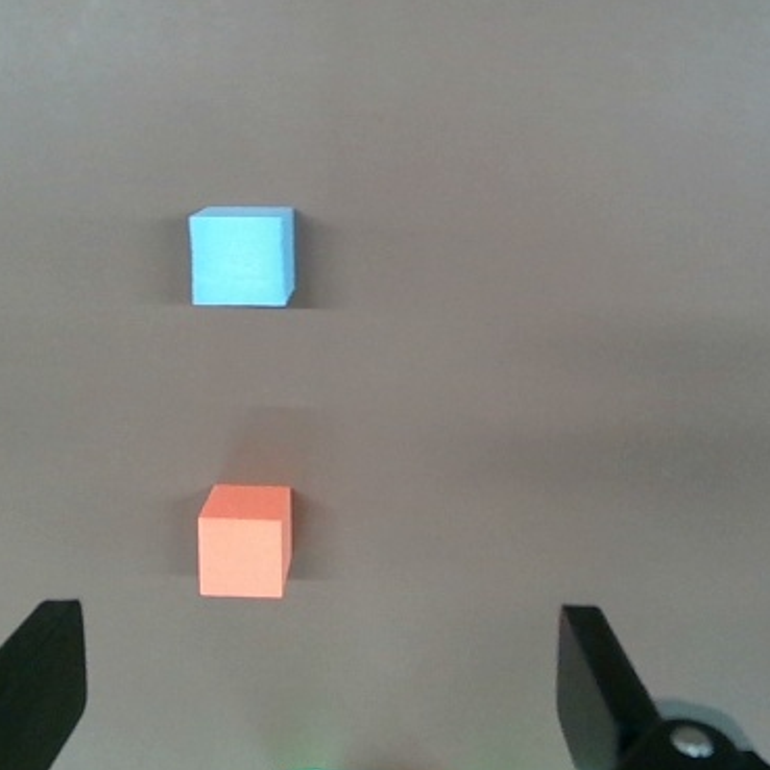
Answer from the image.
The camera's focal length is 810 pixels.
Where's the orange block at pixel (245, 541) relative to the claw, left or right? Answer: left
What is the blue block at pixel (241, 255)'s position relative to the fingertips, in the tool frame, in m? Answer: left by 0.078 / up by 0.065 / forward by 0.371
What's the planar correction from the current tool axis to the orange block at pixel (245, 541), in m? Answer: left by 0.085 / down by 0.141
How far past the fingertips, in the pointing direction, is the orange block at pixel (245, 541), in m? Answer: 0.404
